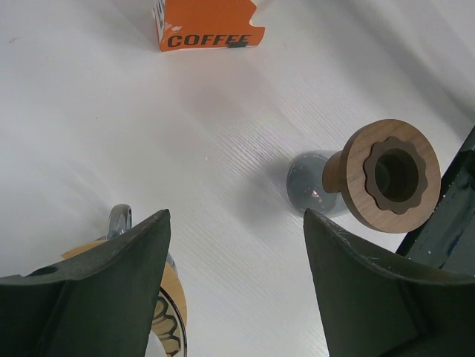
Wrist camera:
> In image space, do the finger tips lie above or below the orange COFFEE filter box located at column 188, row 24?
below
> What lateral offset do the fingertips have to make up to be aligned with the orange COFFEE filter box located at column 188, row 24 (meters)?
left: 0.050
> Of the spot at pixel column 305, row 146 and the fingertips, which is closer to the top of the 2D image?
the spot at pixel column 305, row 146
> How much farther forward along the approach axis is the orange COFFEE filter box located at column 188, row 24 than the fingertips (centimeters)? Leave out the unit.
23.2
